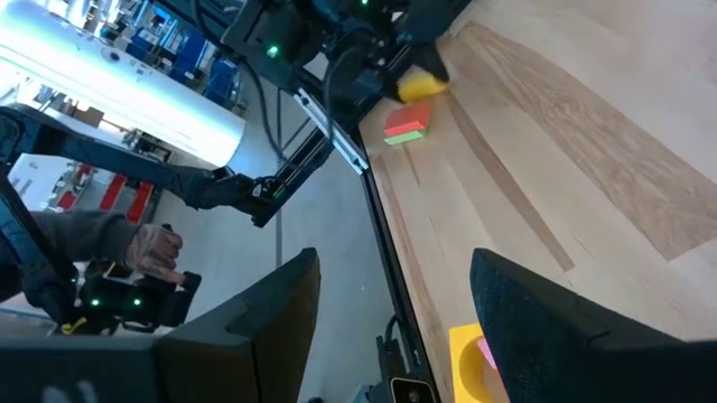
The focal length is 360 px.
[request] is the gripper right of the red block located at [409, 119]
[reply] no
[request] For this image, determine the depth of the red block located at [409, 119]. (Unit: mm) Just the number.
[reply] 435
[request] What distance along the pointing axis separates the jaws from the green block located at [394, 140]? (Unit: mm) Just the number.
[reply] 381
